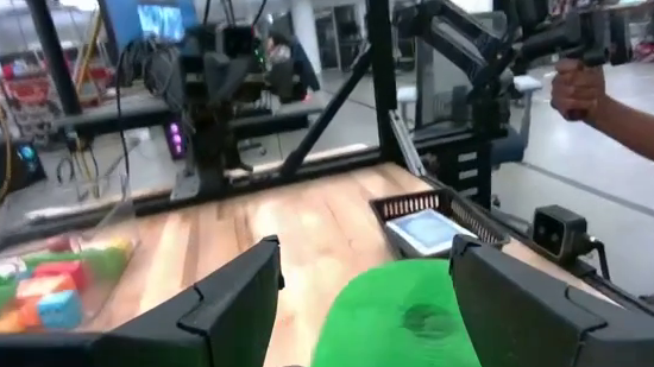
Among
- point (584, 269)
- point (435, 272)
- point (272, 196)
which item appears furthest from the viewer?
point (272, 196)

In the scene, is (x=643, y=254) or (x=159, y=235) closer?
(x=159, y=235)

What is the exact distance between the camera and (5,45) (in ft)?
13.748

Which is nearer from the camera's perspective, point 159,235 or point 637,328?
point 637,328

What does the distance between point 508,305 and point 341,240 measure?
0.455 m

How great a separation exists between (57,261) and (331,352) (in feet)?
1.673

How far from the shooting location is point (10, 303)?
1.398 ft

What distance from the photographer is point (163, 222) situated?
2.199 ft

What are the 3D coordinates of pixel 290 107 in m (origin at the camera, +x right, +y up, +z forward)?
(-0.117, 0.246, 1.250)

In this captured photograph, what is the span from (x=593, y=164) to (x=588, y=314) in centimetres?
314.8

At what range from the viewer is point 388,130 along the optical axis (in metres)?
0.782

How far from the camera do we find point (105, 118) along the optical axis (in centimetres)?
111.9

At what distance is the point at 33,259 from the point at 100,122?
2.399ft

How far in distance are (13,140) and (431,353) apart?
4.970 meters

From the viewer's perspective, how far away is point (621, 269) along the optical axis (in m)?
1.597

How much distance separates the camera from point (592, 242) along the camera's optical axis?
385 millimetres

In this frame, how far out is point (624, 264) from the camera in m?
1.626

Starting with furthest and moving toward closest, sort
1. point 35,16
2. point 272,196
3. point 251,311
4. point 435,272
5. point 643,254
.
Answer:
point 643,254
point 35,16
point 272,196
point 435,272
point 251,311

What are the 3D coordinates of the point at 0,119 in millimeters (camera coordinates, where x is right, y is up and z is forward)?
(-3589, 706, 4243)

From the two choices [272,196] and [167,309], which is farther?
[272,196]

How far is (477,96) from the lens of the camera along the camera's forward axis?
82.6 centimetres

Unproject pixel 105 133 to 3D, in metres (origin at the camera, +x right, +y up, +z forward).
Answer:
(-0.662, 0.149, 1.152)

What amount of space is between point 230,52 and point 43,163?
4893mm
